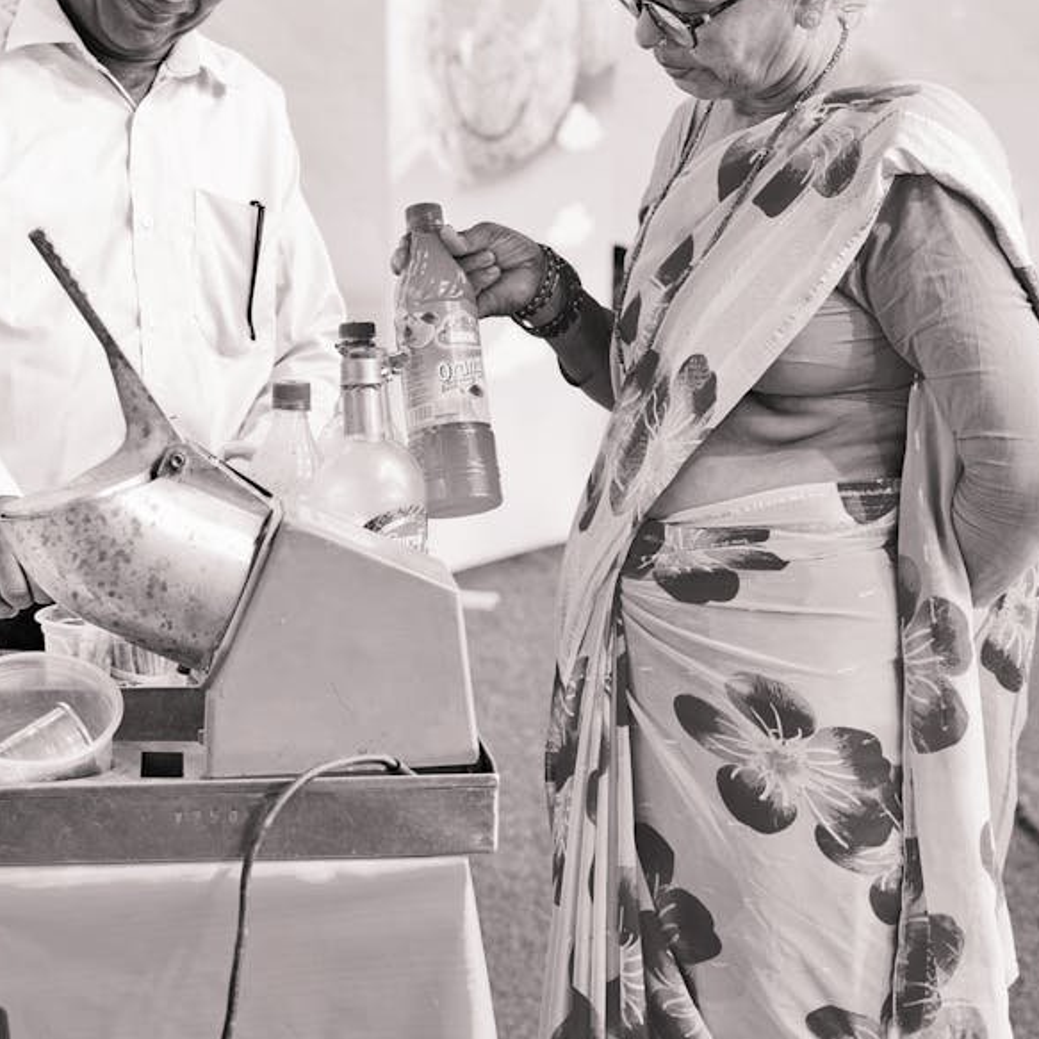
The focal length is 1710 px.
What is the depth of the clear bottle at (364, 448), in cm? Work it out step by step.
Edges: (360, 345), (379, 537)
Physical size ≈ 16.5 cm
Apparent size = sqrt((379 - 360)^2 + (537 - 345)^2) = 193 px
Distance = focal length * physical size / apparent size = 1710 * 16.5 / 193 = 146.2 cm
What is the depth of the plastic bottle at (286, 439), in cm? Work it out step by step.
Edges: (308, 382), (274, 496)
Physical size ≈ 10.6 cm
Apparent size = sqrt((308 - 274)^2 + (496 - 382)^2) = 119 px
Distance = focal length * physical size / apparent size = 1710 * 10.6 / 119 = 152.3 cm
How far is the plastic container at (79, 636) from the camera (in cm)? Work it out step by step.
Edges: (37, 620), (112, 647)
Physical size ≈ 6.4 cm
Apparent size = sqrt((112 - 37)^2 + (647 - 620)^2) = 80 px
Distance = focal length * physical size / apparent size = 1710 * 6.4 / 80 = 136.8 cm
